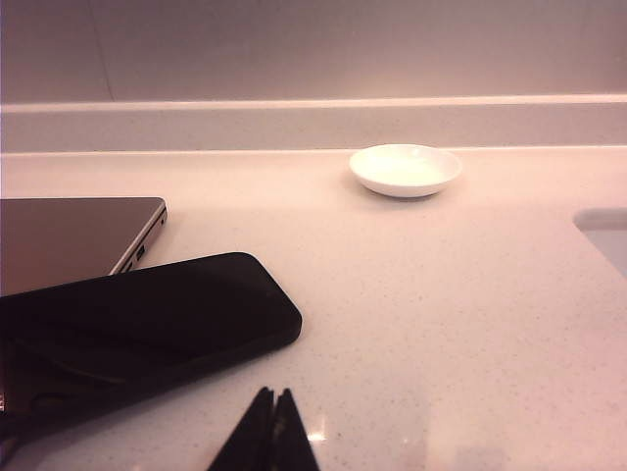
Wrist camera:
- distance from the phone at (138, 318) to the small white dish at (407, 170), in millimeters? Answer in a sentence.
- The actual distance between the phone at (138, 318) and the small white dish at (407, 170) is close to 292 millimeters.
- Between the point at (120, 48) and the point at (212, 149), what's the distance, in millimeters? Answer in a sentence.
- The distance from the point at (120, 48) to the point at (212, 149) is 136 millimeters.
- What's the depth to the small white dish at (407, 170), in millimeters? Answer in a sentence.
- The small white dish at (407, 170) is at a depth of 435 millimeters.
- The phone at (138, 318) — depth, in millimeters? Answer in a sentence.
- From the lens, the phone at (138, 318) is about 229 millimeters away.
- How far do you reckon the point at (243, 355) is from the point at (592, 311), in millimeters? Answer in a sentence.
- In the real scene, the point at (243, 355) and the point at (592, 311) are separated by 202 millimeters, point to point.
